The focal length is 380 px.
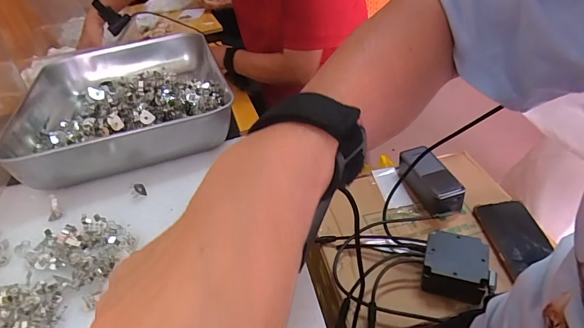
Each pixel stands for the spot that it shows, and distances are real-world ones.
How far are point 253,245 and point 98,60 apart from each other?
1.466 ft

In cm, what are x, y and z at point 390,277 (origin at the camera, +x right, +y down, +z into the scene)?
(14.2, 16.4, 54.4)

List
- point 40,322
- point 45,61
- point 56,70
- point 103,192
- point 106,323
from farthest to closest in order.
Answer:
point 45,61
point 56,70
point 103,192
point 40,322
point 106,323

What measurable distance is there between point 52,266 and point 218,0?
1534mm

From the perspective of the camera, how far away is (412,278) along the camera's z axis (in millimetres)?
545

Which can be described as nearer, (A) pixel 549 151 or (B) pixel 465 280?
(B) pixel 465 280

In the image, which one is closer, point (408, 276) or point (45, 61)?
point (408, 276)

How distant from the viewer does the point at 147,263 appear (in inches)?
6.16

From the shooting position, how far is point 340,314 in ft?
1.641

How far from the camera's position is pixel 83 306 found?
0.761 feet

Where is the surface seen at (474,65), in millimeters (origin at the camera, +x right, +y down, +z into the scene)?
(127, -69, 262)

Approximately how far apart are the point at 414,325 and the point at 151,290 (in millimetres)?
439

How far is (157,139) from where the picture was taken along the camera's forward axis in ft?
1.039

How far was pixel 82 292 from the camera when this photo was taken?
0.239 meters

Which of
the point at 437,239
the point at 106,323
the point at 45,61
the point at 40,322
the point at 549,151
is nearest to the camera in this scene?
the point at 106,323

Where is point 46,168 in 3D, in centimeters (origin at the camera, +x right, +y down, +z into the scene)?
(-19.3, 0.3, 29.8)

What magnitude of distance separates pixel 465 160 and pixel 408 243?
10.24 inches

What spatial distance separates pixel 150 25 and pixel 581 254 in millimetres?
1518

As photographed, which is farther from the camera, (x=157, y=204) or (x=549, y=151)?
(x=549, y=151)

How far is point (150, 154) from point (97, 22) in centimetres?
87.1

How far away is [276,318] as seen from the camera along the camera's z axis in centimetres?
14.5

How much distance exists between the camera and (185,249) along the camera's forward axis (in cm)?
14.7

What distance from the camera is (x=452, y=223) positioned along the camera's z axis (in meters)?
0.613
